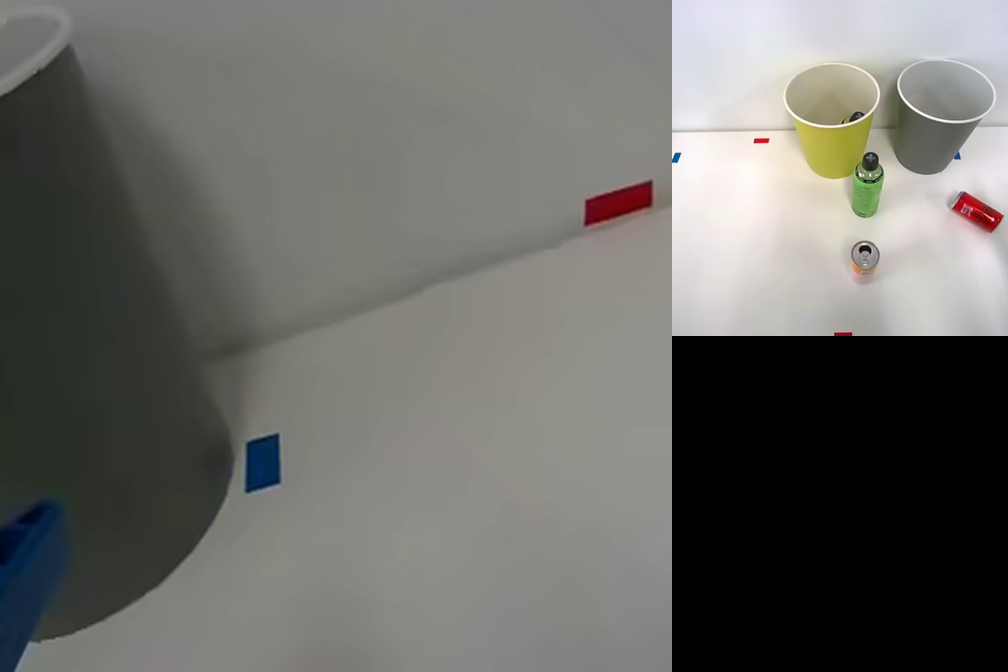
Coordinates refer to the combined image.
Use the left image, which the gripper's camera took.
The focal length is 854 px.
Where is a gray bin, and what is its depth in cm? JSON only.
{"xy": [20, 330], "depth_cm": 31.1}
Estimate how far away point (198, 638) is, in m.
0.36
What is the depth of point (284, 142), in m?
0.47
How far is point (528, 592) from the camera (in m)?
0.33
